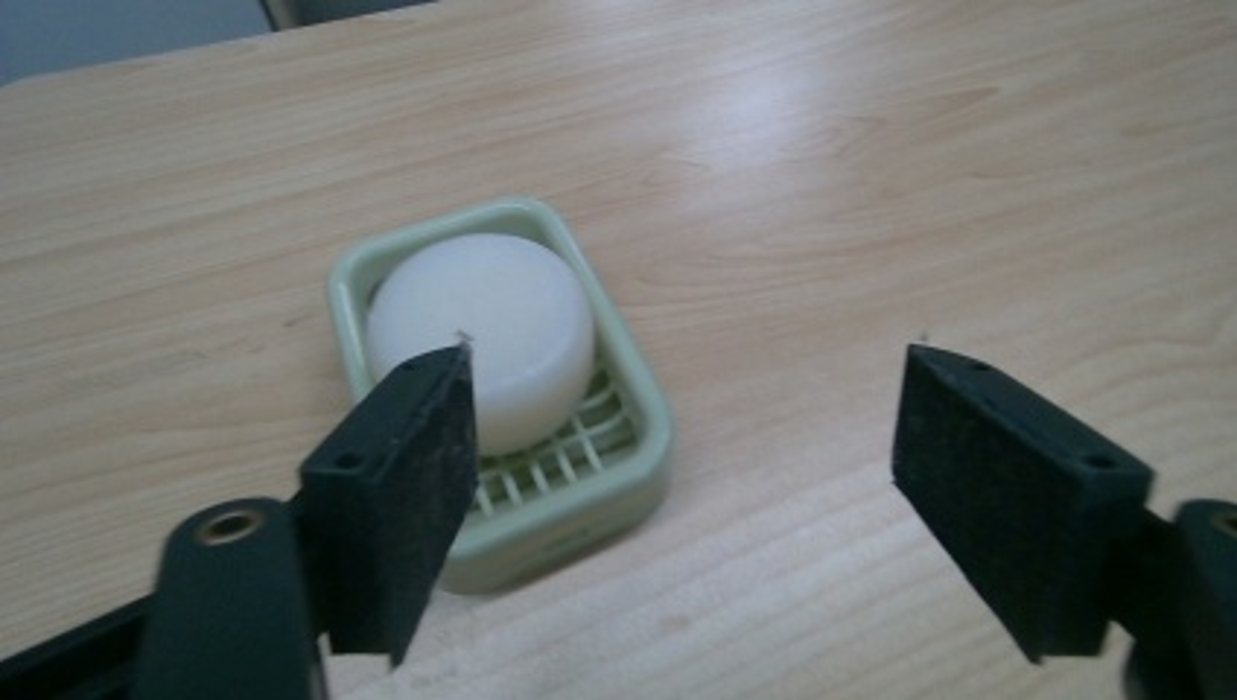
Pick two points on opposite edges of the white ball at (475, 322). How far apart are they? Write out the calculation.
True span ~ 6.9 cm
Edge pixels: (398, 267), (580, 398)
Span in pixels = sqrt((580 - 398)**2 + (398 - 267)**2) = 224 px
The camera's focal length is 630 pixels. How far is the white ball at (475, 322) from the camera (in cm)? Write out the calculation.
Distance from the camera = focal length * true span / span in pixels = 630 * 6.9 / 224 = 19.4 cm
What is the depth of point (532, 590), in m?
0.187
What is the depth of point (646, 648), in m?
0.179
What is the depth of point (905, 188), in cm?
28.6
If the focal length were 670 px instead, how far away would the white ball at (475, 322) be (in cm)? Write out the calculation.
Distance from the camera = focal length * true span / span in pixels = 670 * 6.9 / 224 = 20.6 cm
